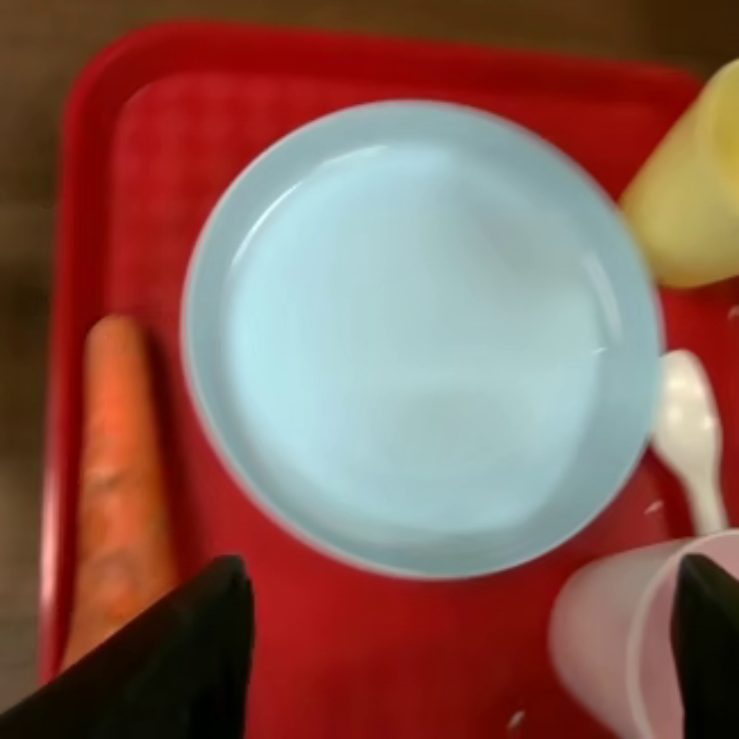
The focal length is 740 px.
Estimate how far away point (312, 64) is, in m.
0.308
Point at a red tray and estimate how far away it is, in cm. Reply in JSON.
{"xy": [394, 658], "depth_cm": 26.1}
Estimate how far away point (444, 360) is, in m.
0.293
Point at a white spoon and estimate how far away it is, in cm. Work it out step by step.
Position in the image: (687, 421)
Opposite edges: (681, 350), (690, 507)
Span in the image = sqrt((690 - 681)^2 + (507 - 350)^2) = 157 px
Real span ≈ 6.5 cm
Depth = focal length * real span / span in the image = 740 * 6.5 / 157 = 30.6 cm
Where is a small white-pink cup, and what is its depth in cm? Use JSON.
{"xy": [612, 656], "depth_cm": 21.1}
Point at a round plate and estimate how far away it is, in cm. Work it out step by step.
Position in the image: (419, 321)
Opposite edges: (182, 323), (656, 355)
Span in the image = sqrt((656 - 182)^2 + (355 - 323)^2) = 475 px
Real span ≈ 18.2 cm
Depth = focal length * real span / span in the image = 740 * 18.2 / 475 = 28.4 cm
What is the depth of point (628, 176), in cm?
34.6
